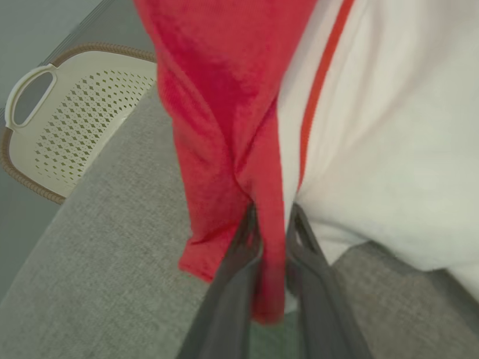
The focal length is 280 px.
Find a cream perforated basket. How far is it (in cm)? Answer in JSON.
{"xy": [104, 74], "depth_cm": 48.5}
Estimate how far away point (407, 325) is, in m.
0.092
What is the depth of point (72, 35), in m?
0.537
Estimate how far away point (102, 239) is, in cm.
13.1
